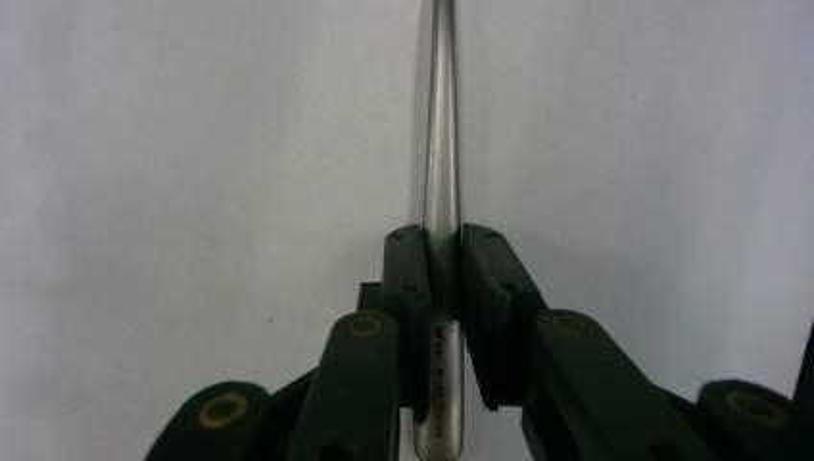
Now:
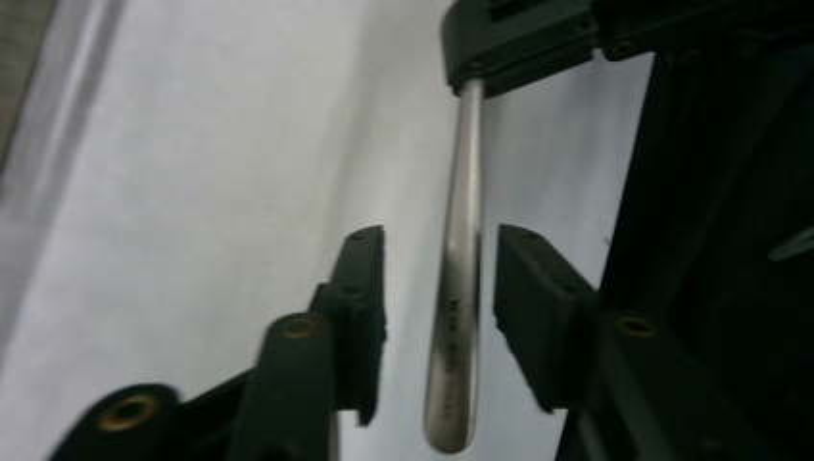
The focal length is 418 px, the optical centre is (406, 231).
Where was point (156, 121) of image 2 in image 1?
[85, 107]
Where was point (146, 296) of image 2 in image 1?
[103, 379]
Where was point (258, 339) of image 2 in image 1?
hidden
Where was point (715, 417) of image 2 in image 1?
on the gripper
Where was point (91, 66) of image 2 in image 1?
out of view
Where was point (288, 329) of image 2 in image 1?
on the gripper
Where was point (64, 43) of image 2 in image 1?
out of view
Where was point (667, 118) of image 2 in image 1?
moved
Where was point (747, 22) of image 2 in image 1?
moved
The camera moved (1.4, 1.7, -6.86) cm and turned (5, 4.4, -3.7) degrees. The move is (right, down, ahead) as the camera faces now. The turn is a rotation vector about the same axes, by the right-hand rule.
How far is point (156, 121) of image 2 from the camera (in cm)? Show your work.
In image 1: (85, 107)
Lens distortion: small
Without the rotation = (85, 107) rotated by (-5, -4.4, 3.7) degrees = (48, 117)
Disparity in x = 48 − 156 = -108 px
Pixels from centre = 48 − 406 = -358 px
Depth = (focal length × move right − pixels from centre × move ahead) / disparity = (418 × 1.4 − (-358) × (-6.86)) / (-108) = (585.2 − 2455.88) / (-108) = -1870.68 / (-108) = 17.3 cm
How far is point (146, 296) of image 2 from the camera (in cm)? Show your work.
In image 1: (103, 379)
Lens distortion: small
Without the rotation = (103, 379) rotated by (-5, -4.4, 3.7) degrees = (28, 409)
Disparity in x = 28 − 146 = -118 px
Pixels from centre = 28 − 406 = -378 px
Depth = (focal length × move right − pixels from centre × move ahead) / disparity = (418 × 1.4 − (-378) × (-6.86)) / (-118) = (585.2 − 2593.08) / (-118) = -2007.88 / (-118) = 17.0 cm
